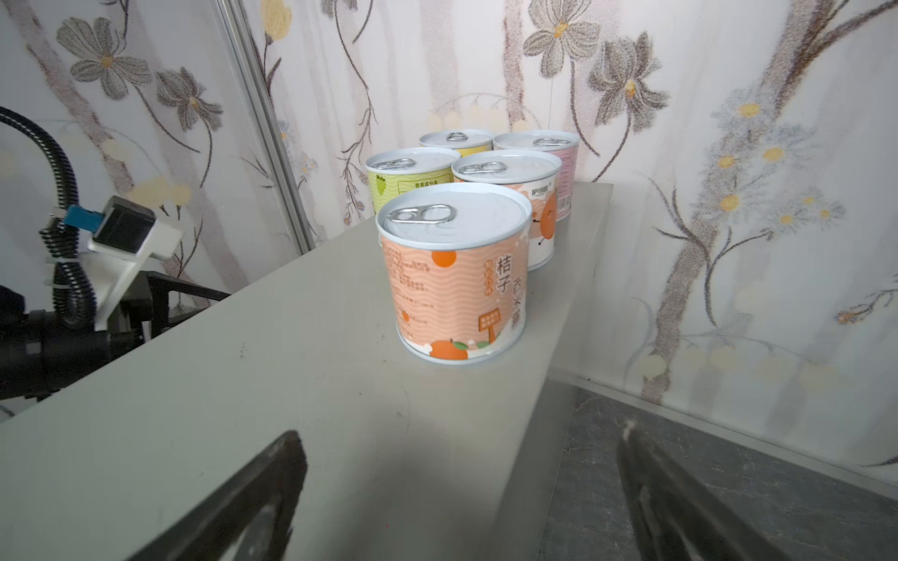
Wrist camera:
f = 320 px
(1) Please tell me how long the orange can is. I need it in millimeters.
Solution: 96 mm
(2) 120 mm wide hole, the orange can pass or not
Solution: yes
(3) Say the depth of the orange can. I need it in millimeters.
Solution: 132 mm
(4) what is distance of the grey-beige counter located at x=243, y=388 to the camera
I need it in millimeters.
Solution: 150 mm
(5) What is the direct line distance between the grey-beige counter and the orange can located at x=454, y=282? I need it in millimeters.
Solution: 113 mm
